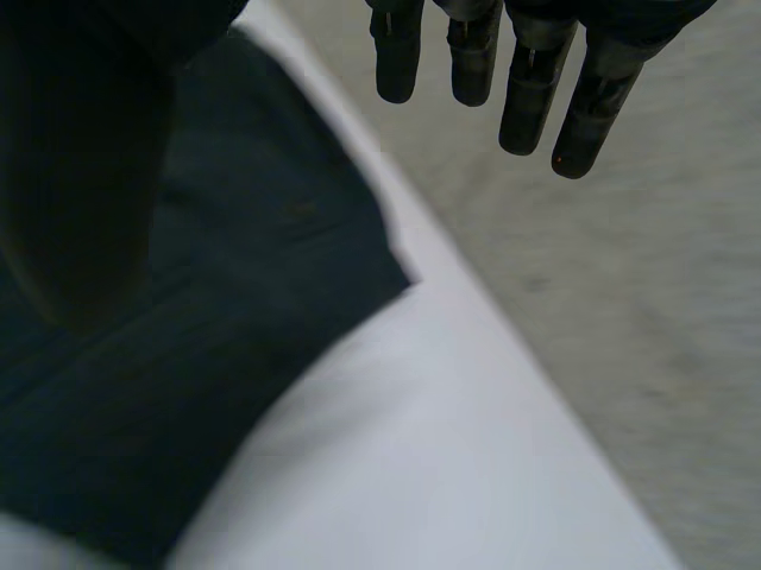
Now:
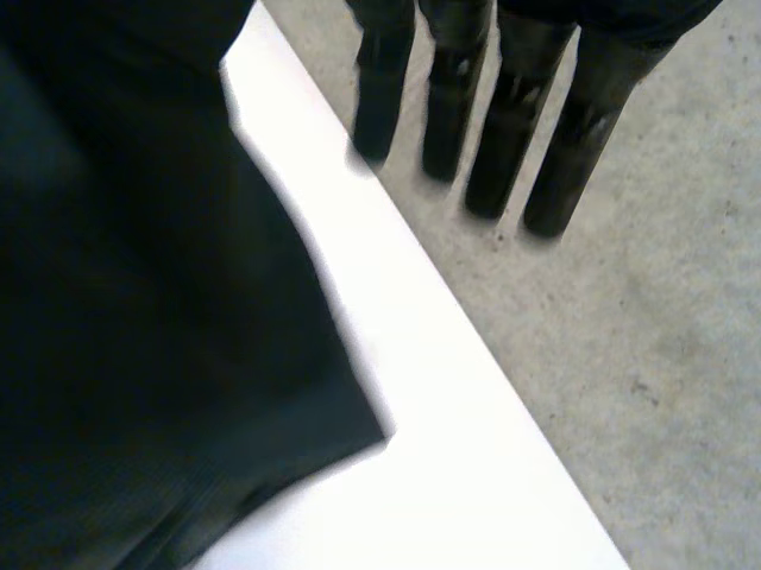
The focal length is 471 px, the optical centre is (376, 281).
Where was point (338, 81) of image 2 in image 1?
[409, 164]
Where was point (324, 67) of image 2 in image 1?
[398, 153]
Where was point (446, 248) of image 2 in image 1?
[499, 289]
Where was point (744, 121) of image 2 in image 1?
[723, 189]
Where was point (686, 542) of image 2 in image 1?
[698, 512]
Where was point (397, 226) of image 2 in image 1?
[460, 276]
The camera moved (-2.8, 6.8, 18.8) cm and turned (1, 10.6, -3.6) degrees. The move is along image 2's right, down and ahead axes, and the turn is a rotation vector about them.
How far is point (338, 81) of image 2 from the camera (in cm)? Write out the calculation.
In image 1: (409, 164)
Lens distortion: small
Corrected for the turn = (409, 164) rotated by (-1, -10.6, 3.6) degrees = (329, 172)
Disparity in y = 172 − 81 = 91 px
Pixels from centre = 172 − 281 = -109 px
Depth = (focal length × move down − pixels from centre × move ahead) ÷ disparity = (471 × 6.8 − (-109) × 18.8) ÷ 91 = (3202.8 − (-2049.2)) ÷ 91 = 5252 ÷ 91 = 57.7 cm
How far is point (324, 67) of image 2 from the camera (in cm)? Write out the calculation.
In image 1: (398, 153)
Lens distortion: small
Corrected for the turn = (398, 153) rotated by (-1, -10.6, 3.6) degrees = (318, 160)
Disparity in y = 160 − 67 = 93 px
Pixels from centre = 160 − 281 = -121 px
Depth = (focal length × move down − pixels from centre × move ahead) ÷ disparity = (471 × 6.8 − (-121) × 18.8) ÷ 93 = (3202.8 − (-2274.8)) ÷ 93 = 5477.6 ÷ 93 = 58.9 cm
